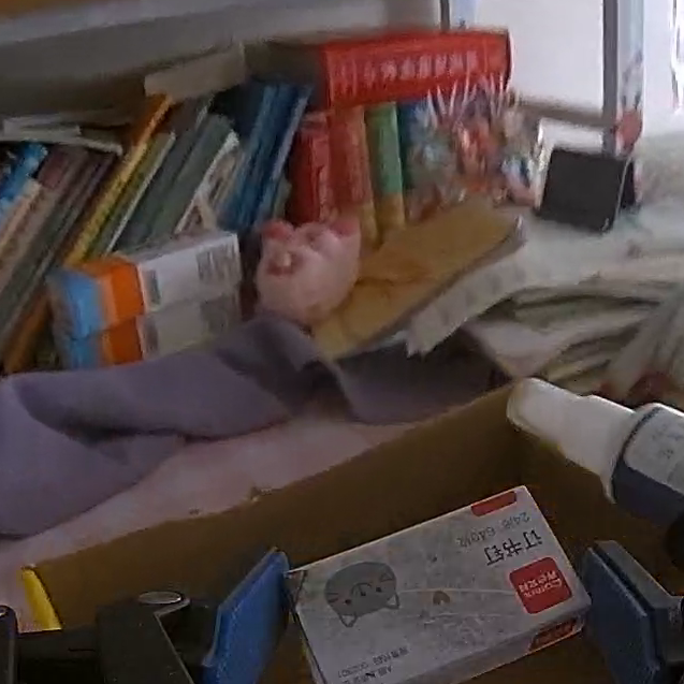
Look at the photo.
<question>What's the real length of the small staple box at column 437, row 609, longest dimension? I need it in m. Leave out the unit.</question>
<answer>0.052</answer>
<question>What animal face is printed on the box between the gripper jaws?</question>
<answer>A grey cat face</answer>
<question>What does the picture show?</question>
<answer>A gripper with blue jaws holds a small printed box over an open cardboard box, with a purple cloth, a pink pig figure and a row of books behind.</answer>
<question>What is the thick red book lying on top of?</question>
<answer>A row of upright books</answer>
